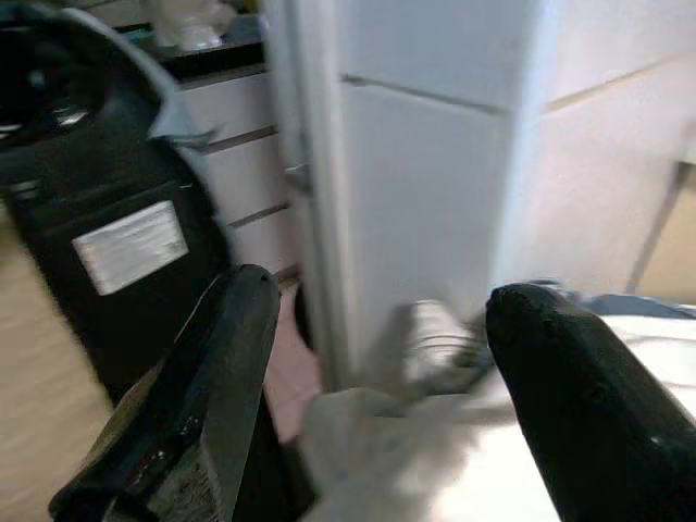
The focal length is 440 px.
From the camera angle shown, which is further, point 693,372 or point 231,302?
point 693,372

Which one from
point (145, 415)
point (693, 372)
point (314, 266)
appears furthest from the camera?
point (314, 266)

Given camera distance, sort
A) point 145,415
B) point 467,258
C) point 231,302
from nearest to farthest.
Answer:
point 145,415 → point 231,302 → point 467,258

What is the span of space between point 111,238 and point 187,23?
92.7 centimetres

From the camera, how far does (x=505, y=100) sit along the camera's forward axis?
201mm

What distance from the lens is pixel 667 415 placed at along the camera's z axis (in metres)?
0.059

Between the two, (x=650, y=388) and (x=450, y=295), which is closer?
(x=650, y=388)

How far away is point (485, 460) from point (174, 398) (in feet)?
0.370

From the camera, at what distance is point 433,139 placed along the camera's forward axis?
0.804ft

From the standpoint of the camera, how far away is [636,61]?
196 mm

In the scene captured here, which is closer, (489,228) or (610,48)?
(610,48)

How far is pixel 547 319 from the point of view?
0.078 meters

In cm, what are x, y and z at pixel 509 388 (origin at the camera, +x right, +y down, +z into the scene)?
(3.5, 2.8, 9.4)

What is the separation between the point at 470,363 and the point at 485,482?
10.8cm

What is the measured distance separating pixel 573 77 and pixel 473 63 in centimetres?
4.6

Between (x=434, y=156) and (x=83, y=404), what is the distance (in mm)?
293

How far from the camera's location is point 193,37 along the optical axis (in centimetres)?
97.5

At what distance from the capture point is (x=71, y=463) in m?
0.320

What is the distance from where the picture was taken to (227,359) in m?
0.067

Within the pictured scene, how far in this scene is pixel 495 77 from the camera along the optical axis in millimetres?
199

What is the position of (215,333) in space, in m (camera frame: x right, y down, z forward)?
(-0.021, 0.012, 0.070)

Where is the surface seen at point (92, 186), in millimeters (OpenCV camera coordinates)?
(-156, -42, 270)
